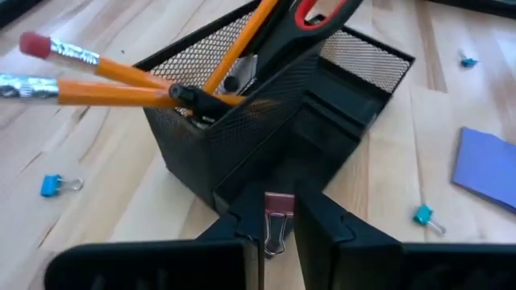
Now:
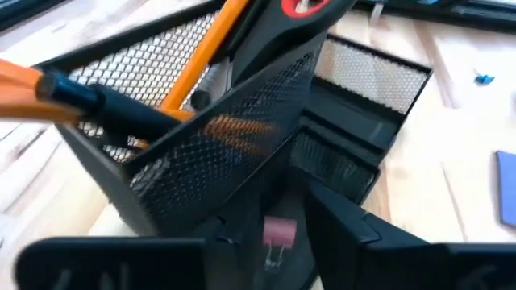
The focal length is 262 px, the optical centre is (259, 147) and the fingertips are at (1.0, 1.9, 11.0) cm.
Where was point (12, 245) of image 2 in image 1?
[89, 186]
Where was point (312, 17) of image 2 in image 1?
[316, 31]
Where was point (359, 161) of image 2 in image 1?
[346, 132]
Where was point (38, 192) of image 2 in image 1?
[102, 147]
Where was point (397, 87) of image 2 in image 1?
[386, 70]
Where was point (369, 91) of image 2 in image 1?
[363, 72]
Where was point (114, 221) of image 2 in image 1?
[160, 170]
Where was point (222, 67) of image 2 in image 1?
[248, 59]
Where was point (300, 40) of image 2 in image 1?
[306, 46]
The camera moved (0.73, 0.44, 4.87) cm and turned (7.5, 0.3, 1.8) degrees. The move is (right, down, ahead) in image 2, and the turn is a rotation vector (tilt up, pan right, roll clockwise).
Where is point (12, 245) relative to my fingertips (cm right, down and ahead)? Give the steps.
Match in image 1: (89, 186)
Lens distortion: small
With the camera's turn undone = (89, 186) rotated by (-7.5, -0.3, -1.8) degrees = (84, 228)
Parallax in x = 84 − 12 = 72 px
Pixels from centre = 84 − 259 = -175 px
Depth = (focal length × move right − pixels from centre × move ahead) / parallax = (262 × 0.73 − (-175) × 4.87) / 72 = (191.26 − (-852.25)) / 72 = 1043.51 / 72 = 14.5 cm
Right of the camera ≈ -13.8 cm
Down from the camera ≈ 5.5 cm
Offset = (right, down, depth) − fingertips = (-13.8, 5.5, 14.5) − (1.0, 1.9, 11.0) = (-14.8, 3.6, 3.5) cm
Between the fingers? no
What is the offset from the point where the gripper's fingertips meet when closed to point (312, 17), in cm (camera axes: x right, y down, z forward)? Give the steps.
Match in image 1: (316, 31)
Lens distortion: small
With the camera's turn undone = (316, 31) rotated by (-7.5, -0.3, -1.8) degrees = (309, 68)
Parallax in y = 68 − 17 = 51 px
Pixels from centre = 68 − 147 = -79 px
Depth = (focal length × move down − pixels from centre × move ahead) / parallax = (262 × 0.44 − (-79) × 4.87) / 51 = (115.28 − (-384.73)) / 51 = 500.01 / 51 = 9.8 cm
Right of the camera = (x − centre x) × depth / focal length = (312 − 259) × 9.8 / 262 = 2.0 cm
Down from the camera = (y − centre y) × depth / focal length = (17 − 147) × 9.8 / 262 = -4.9 cm
Offset = (right, down, depth) − fingertips = (2.0, -4.9, 9.8) − (1.0, 1.9, 11.0) = (1.0, -6.8, -1.2) cm
Between the fingers? no
